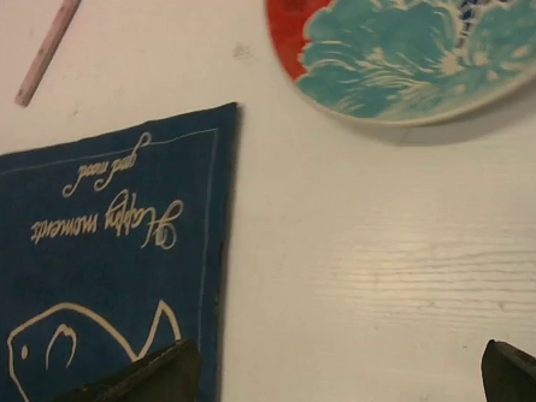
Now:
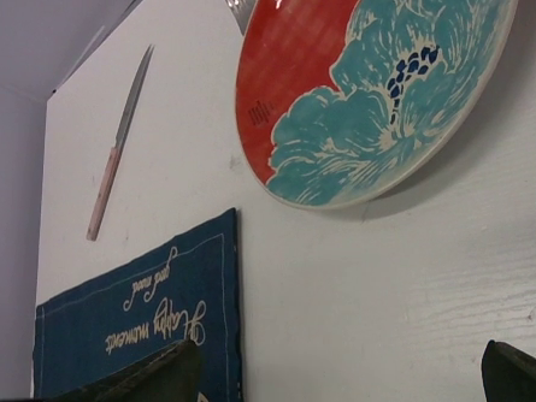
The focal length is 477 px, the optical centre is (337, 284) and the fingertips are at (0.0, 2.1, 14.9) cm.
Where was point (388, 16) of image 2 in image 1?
out of view
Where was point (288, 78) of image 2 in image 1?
out of view
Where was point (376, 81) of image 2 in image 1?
out of view
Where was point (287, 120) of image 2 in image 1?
[326, 16]
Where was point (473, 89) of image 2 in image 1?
out of view
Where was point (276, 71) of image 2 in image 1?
out of view
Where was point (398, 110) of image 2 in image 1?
[468, 34]
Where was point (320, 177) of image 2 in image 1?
[363, 88]
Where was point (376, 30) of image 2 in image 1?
out of view
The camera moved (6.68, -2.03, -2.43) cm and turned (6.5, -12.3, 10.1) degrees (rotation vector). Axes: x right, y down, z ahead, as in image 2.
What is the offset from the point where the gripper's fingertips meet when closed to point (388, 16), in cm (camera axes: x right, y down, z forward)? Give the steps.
In image 1: out of view, so can't triangulate
Depth ~ 28.7 cm
Right of the camera ~ 3.1 cm
Down from the camera ~ -16.4 cm
Offset = (right, down, depth) - fingertips = (3.1, -16.4, 28.7) - (0.0, 2.1, 14.9) = (3.1, -18.5, 13.8) cm
Between the fingers? no
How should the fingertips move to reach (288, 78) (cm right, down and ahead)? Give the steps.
In image 1: out of view, so can't triangulate
Depth ~ 33.8 cm
Right of the camera = (x - centre x) * depth / focal length = (288 - 337) * 33.8 / 477 = -3.5 cm
Down from the camera = (y - centre y) * depth / focal length = (78 - 284) * 33.8 / 477 = -14.6 cm
Offset = (right, down, depth) - fingertips = (-3.5, -14.6, 33.8) - (0.0, 2.1, 14.9) = (-3.5, -16.7, 18.9) cm
Between the fingers? no
